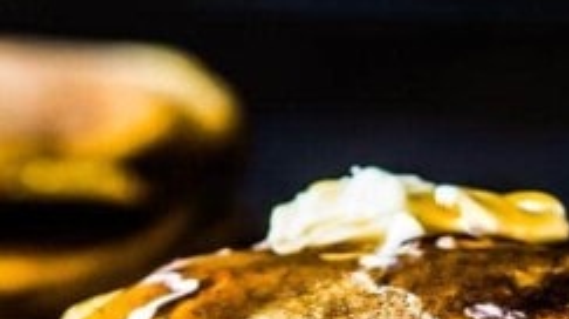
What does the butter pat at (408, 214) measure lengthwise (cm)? 4.6 centimetres
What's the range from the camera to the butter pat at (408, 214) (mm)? 547 millimetres
